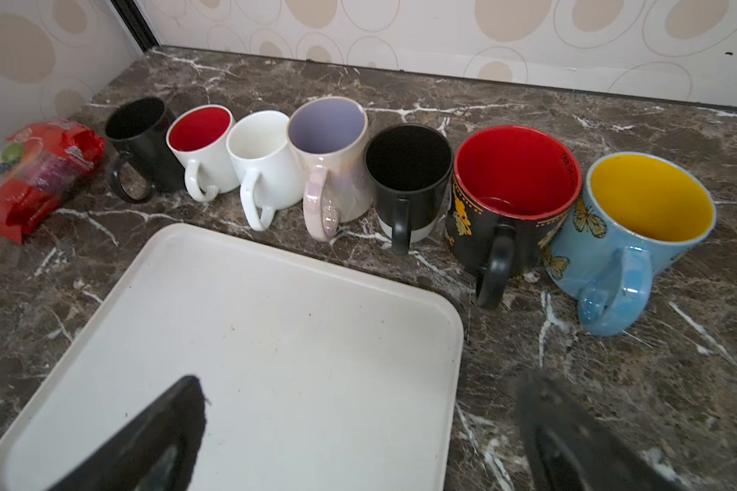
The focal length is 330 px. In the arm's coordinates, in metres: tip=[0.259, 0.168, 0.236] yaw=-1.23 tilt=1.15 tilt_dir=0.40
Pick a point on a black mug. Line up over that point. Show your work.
Black mug: at (407, 153)
Spot straight below the gripper: (391, 449)
Offset right in the image ~ 0.037 m
Offset up in the image ~ 0.246 m
Image right, in the arm's axes = (cos(yaw), sin(yaw)) = (cos(-1.23), sin(-1.23)) = (0.334, -0.942)
Image up, in the arm's axes = (-sin(yaw), cos(yaw)) = (0.942, 0.334)
Move = offset right * image right + offset up * image up = 0.037 * (0.334, -0.942) + 0.246 * (0.942, 0.334) = (0.244, 0.047) m
Goal = tip + move = (0.259, 0.168) + (0.244, 0.047) = (0.503, 0.215) m
Length of the move = sqrt(0.244**2 + 0.047**2) = 0.248 m
Lined up before the move (within 0.02 m)? 0.248 >= 0.02, so no
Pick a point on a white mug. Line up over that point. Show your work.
White mug: at (269, 174)
Spot straight below the gripper: (391, 449)
Offset right in the image ~ -0.120 m
Offset up in the image ~ 0.239 m
Image right, in the arm's axes = (cos(yaw), sin(yaw)) = (cos(-1.23), sin(-1.23)) = (0.334, -0.942)
Image up, in the arm's axes = (-sin(yaw), cos(yaw)) = (0.942, 0.334)
Move = offset right * image right + offset up * image up = -0.120 * (0.334, -0.942) + 0.239 * (0.942, 0.334) = (0.185, 0.193) m
Goal = tip + move = (0.259, 0.168) + (0.185, 0.193) = (0.444, 0.361) m
Length of the move = sqrt(0.185**2 + 0.193**2) = 0.267 m
Lined up before the move (within 0.02 m)? 0.267 >= 0.02, so no
